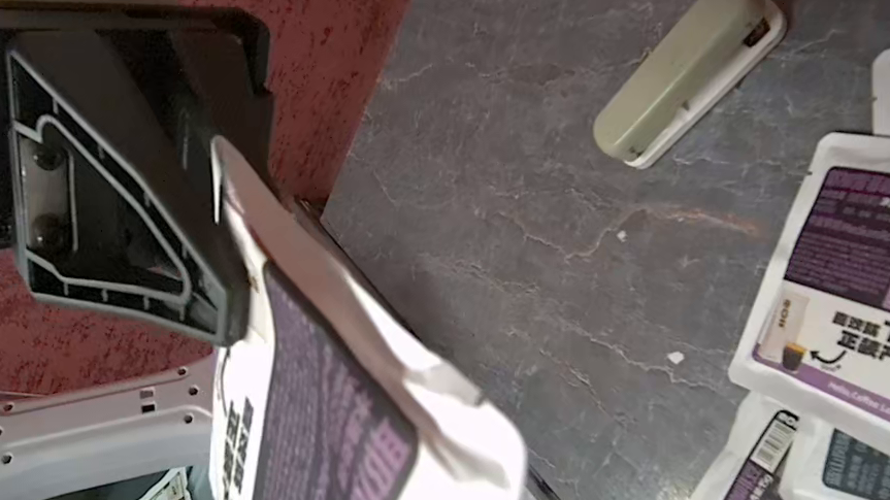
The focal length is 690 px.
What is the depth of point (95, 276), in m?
0.174
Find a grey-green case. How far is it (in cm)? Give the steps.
Pixel: (686, 72)
Edge pixels: (657, 44), (716, 103)
Span in the image = √((716 − 657)² + (103 − 44)²) = 83 px
Actual span ≈ 4.7 cm
Distance = focal length × actual span ÷ span in the image = 690 × 4.7 ÷ 83 = 39.1 cm
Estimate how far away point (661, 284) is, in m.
0.407
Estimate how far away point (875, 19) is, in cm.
33.6
